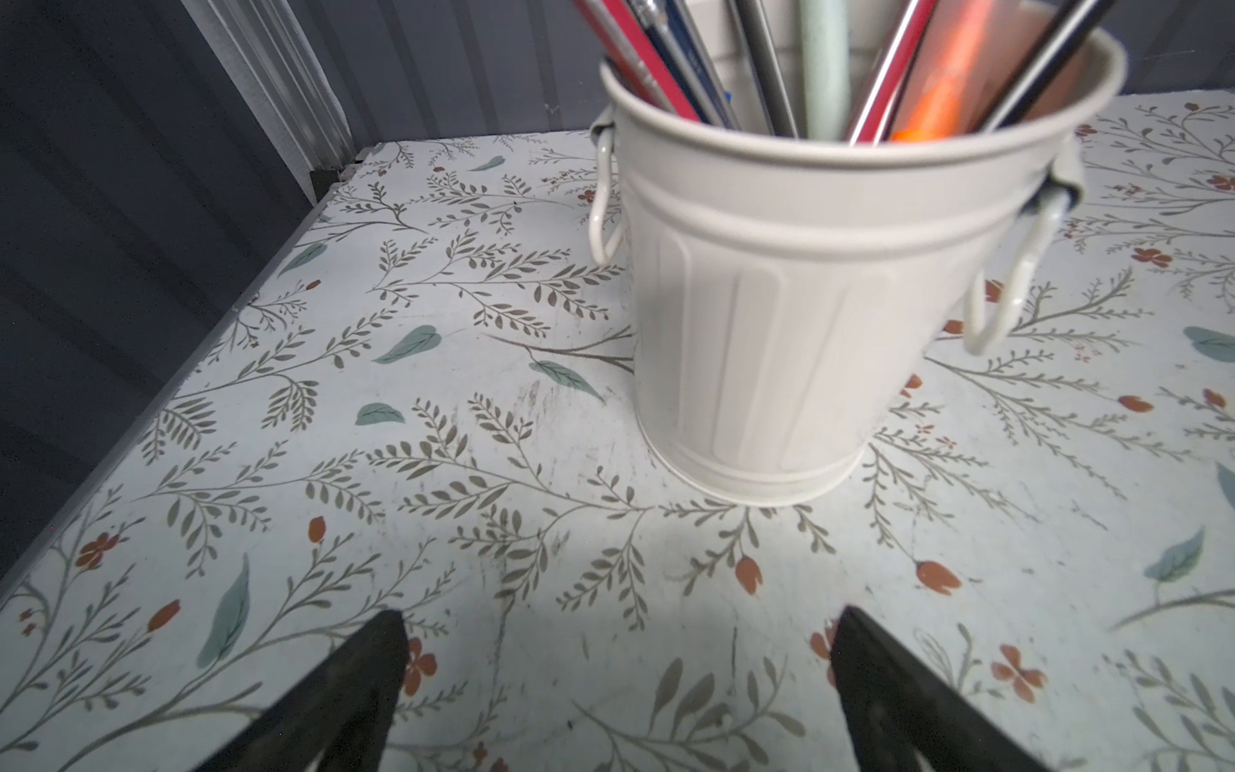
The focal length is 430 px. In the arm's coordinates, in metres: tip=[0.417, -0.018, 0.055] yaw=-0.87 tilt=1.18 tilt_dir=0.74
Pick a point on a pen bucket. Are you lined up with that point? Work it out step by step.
Pen bucket: at (808, 253)
Spot straight below the gripper: (630, 667)
Error right in the picture: about 0.040 m
Error up in the picture: about 0.044 m
Picture right, in the arm's axes = (cos(yaw), sin(yaw)) = (cos(-0.87), sin(-0.87)) = (0.645, -0.764)
Picture up, in the arm's axes = (-sin(yaw), cos(yaw)) = (0.764, 0.645)
Move = error right * picture right + error up * picture up = 0.040 * (0.645, -0.764) + 0.044 * (0.764, 0.645) = (0.059, -0.002) m
Target = tip + move = (0.417, -0.018) + (0.059, -0.002) = (0.476, -0.020) m
Length of the move = sqrt(0.059^2 + (-0.002)^2) = 0.059 m
Lined up (within 0.02 m)? 0.059 >= 0.02, so no
